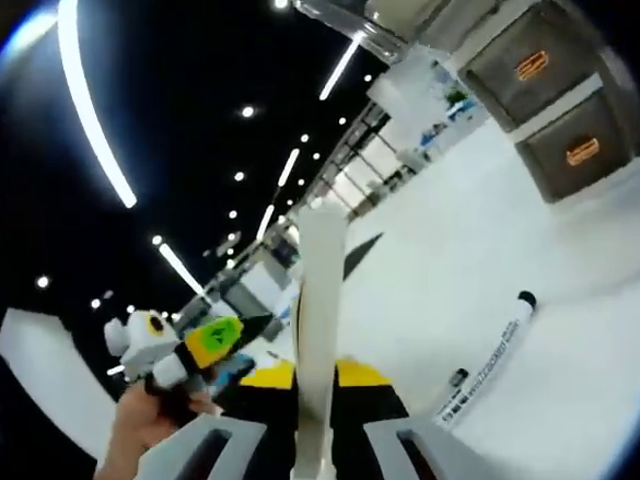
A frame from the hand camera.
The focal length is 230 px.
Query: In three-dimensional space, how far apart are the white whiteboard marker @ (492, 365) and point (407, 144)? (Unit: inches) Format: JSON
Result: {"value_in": 226.4}
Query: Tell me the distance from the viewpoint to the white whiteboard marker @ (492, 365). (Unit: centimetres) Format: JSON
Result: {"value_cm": 8.5}
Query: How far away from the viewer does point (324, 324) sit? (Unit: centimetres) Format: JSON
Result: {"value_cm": 8.4}
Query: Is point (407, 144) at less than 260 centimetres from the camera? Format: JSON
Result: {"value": false}
